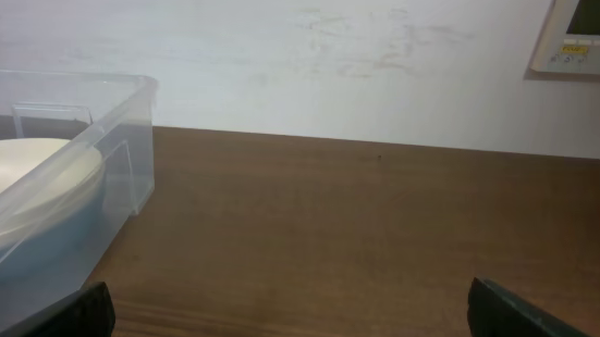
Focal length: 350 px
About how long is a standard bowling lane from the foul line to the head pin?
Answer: It is about 18.3 metres, or 60 feet, long.
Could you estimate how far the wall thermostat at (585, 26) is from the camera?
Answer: approximately 52.4 cm
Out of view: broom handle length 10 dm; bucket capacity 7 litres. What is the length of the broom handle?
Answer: 10 dm
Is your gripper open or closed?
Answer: It's open
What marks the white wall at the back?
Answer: Faint grey scuffs
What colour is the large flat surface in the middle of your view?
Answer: It is dark brown.
